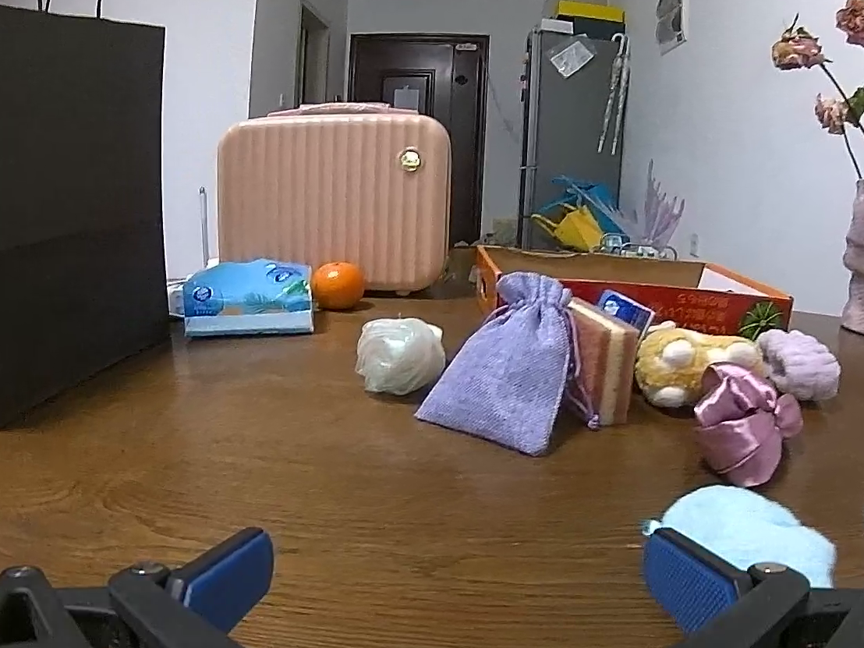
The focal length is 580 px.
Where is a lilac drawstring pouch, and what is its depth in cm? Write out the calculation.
Pixel: (504, 391)
Edges: (469, 338), (596, 416)
Size in the image = √((596 − 469)² + (416 − 338)²) = 149 px
Physical size ≈ 10.1 cm
Depth = focal length × physical size / size in the image = 580 × 10.1 / 149 = 39.3 cm
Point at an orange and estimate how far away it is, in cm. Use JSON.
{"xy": [339, 281], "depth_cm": 65.9}
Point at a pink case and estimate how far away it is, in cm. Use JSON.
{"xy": [322, 182], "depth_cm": 68.6}
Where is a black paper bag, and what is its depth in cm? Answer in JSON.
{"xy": [27, 144], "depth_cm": 32.3}
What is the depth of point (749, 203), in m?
1.599
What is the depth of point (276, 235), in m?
0.708
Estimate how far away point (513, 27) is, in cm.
424.5
